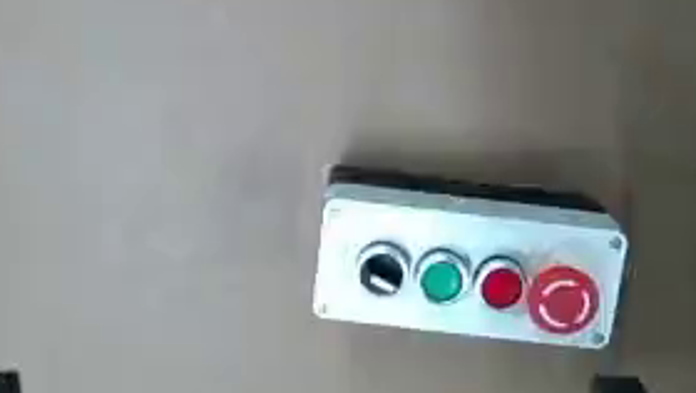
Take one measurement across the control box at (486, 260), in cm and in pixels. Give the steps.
Real size ≈ 17.1 cm
Edge pixels: (322, 242), (626, 276)
Size in pixels = √((626 − 322)² + (276 − 242)²) = 306 px
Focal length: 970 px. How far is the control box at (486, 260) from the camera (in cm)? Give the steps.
Distance = focal length × real size / size in pixels = 970 × 17.1 / 306 = 54.2 cm
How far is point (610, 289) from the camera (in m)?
0.540
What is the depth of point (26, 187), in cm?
59.9
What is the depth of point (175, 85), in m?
0.587
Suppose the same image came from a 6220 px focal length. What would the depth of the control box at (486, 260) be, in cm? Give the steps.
Distance = focal length × real size / size in pixels = 6220 × 17.1 / 306 = 347.6 cm
